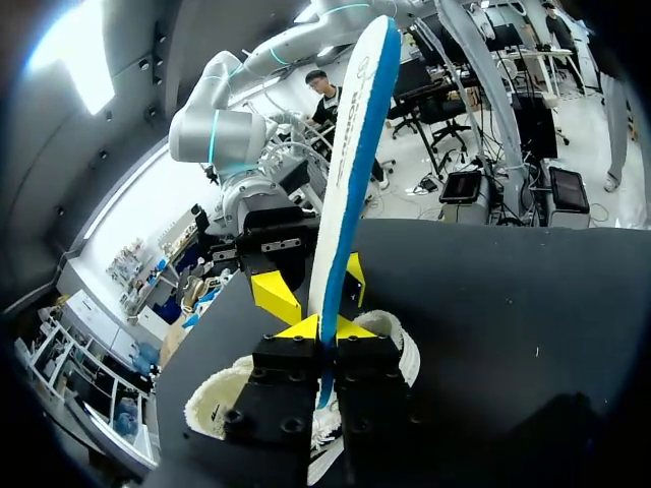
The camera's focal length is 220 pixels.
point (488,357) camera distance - 118mm.
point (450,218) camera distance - 927mm.
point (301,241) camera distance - 205mm.
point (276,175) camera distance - 1523mm.
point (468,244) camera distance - 212mm.
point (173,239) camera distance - 3309mm.
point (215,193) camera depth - 3715mm.
